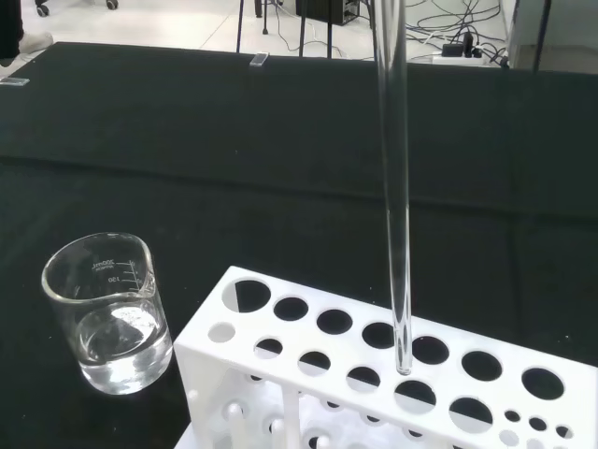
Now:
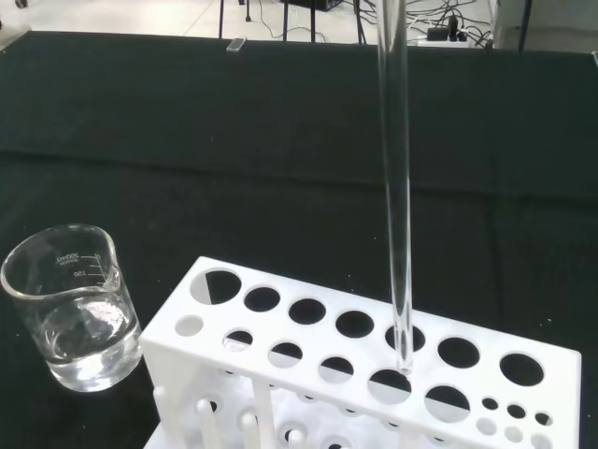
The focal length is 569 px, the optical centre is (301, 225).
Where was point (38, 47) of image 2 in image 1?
[67, 58]
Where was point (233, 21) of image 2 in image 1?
[250, 33]
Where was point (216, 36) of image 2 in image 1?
[234, 49]
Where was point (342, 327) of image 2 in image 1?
[368, 338]
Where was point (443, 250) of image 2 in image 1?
[462, 265]
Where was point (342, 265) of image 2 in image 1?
[363, 277]
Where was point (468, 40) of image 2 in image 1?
[483, 57]
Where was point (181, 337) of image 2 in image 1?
[214, 343]
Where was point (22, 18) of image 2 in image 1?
[44, 26]
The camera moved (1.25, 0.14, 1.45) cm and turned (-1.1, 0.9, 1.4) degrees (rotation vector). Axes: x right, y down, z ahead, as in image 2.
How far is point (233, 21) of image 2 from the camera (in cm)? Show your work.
Match in image 1: (250, 33)
Lens distortion: small
With the camera's turn undone = (250, 33) rotated by (1.1, -0.9, -1.4) degrees = (236, 22)
Parallax in x = 236 - 233 = 3 px, too small to triangulate
Depth by eye ~ 281.4 cm
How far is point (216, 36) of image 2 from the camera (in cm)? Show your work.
Match in image 1: (234, 49)
Lens distortion: small
With the camera's turn undone = (234, 49) rotated by (1.1, -0.9, -1.4) degrees = (220, 38)
Parallax in x = 220 - 216 = 4 px, too small to triangulate
Depth by eye ~ 268.0 cm
